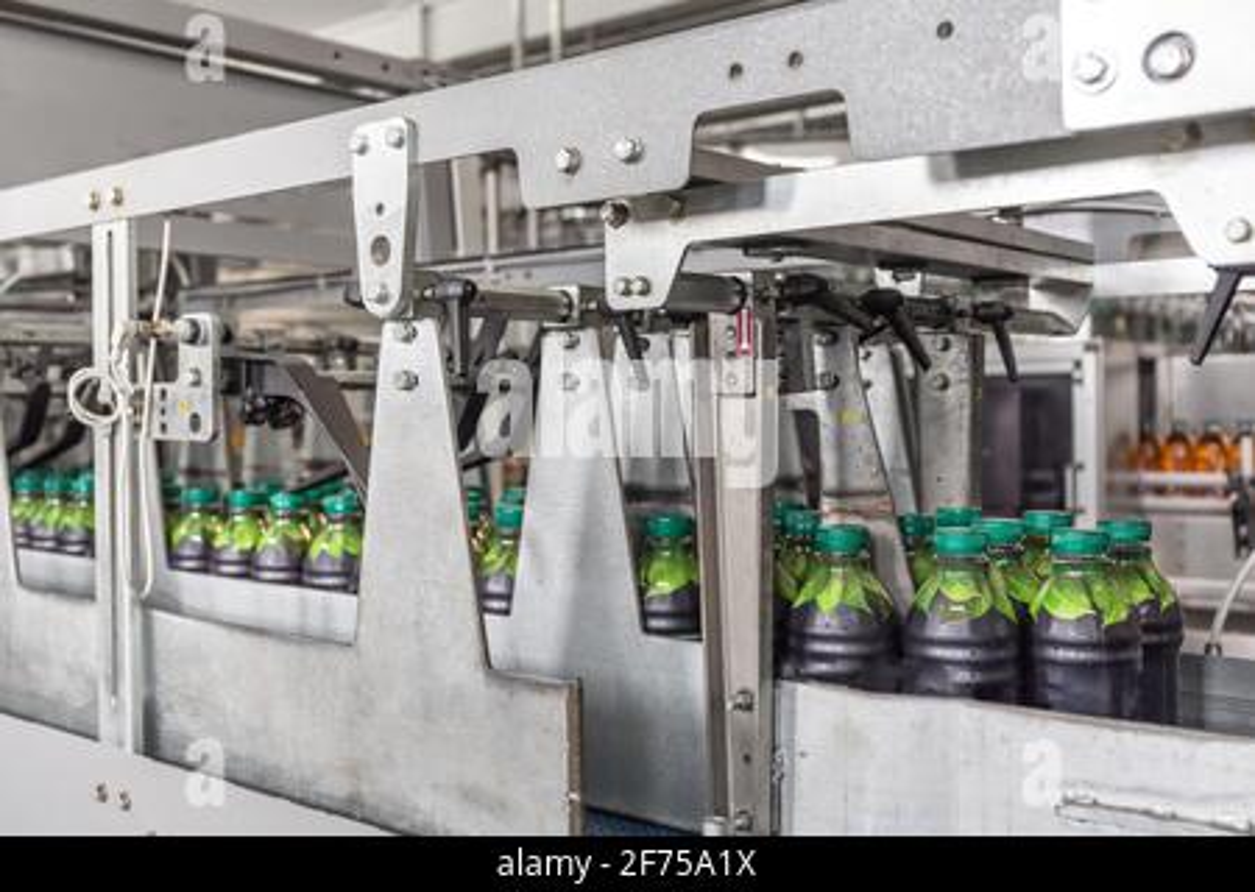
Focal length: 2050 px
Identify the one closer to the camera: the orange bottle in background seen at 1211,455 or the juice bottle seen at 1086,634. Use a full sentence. When the orange bottle in background seen at 1211,455 and the juice bottle seen at 1086,634 are compared by distance to the camera, the closer is the juice bottle.
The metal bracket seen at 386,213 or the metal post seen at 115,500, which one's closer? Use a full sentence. Checking the metal post seen at 115,500 against the metal bracket seen at 386,213, the one with less depth is the metal bracket.
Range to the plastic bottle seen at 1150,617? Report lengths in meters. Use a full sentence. The distance from the camera to the plastic bottle seen at 1150,617 is 1.73 m.
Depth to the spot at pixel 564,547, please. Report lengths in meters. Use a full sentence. The spot at pixel 564,547 sits 1.85 m from the camera.
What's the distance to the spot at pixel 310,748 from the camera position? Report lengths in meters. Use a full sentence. The range from the camera to the spot at pixel 310,748 is 1.78 m.
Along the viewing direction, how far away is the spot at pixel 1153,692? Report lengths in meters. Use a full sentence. The spot at pixel 1153,692 sits 1.73 m from the camera.
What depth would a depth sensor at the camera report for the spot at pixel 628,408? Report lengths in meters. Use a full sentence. Measured from the camera, the spot at pixel 628,408 is 2.04 m away.
